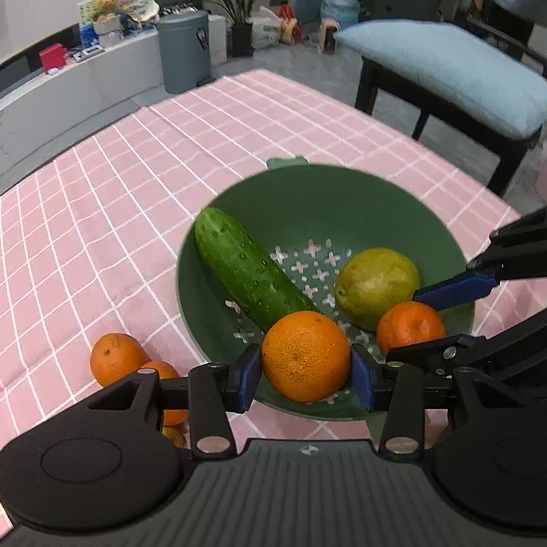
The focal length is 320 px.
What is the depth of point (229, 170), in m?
0.348
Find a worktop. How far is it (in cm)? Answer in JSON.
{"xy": [93, 212], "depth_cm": 30.0}
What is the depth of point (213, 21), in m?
1.229
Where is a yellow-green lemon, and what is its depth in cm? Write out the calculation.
Position in the image: (376, 285)
Endpoints: (344, 315), (404, 255)
Apparent span = √((404 − 344)² + (315 − 255)²) = 85 px
Real span ≈ 6.0 cm
Depth = focal length × real span ÷ apparent span = 320 × 6.0 ÷ 85 = 22.6 cm
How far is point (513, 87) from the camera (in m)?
0.414
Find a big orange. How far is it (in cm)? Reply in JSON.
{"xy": [306, 356], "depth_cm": 13.8}
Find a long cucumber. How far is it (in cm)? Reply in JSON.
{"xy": [252, 272], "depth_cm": 19.0}
